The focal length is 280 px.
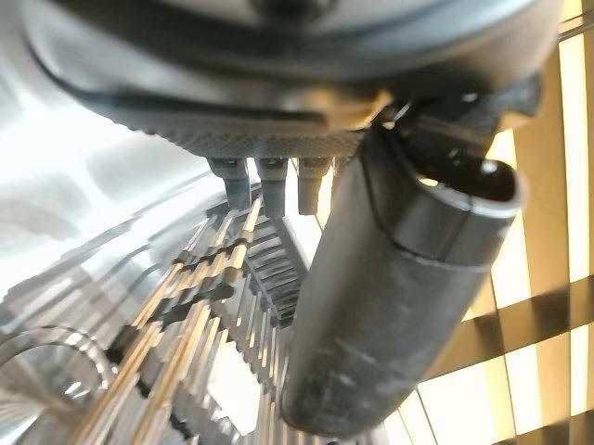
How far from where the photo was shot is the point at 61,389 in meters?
0.214

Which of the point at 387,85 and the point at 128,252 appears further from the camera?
the point at 128,252

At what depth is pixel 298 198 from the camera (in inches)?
5.78

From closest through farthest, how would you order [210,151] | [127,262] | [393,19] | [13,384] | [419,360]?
[393,19]
[419,360]
[210,151]
[13,384]
[127,262]

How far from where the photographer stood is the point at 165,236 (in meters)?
0.364

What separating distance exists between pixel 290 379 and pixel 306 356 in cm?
1.3

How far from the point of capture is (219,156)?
3.56 inches

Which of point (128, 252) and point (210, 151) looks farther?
point (128, 252)

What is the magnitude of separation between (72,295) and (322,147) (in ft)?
0.948

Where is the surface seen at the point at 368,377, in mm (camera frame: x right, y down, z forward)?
(13, 31, 61)

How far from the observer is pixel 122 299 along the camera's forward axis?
0.299 metres

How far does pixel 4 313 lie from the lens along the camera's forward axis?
19.9 centimetres

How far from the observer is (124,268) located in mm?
317

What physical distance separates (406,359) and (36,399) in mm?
272

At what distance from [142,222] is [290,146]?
1.103 ft

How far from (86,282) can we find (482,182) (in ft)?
1.092

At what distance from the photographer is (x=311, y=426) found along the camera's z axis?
7.4 cm

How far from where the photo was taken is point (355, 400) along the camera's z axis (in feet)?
0.210

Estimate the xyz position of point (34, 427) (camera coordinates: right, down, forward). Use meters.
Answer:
(-0.191, 0.135, 0.189)

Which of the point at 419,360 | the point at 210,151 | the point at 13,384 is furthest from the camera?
the point at 13,384

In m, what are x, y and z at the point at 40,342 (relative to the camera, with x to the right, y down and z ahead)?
(-0.207, 0.084, 0.214)

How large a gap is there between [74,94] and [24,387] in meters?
0.249

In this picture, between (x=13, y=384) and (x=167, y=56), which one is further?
(x=13, y=384)
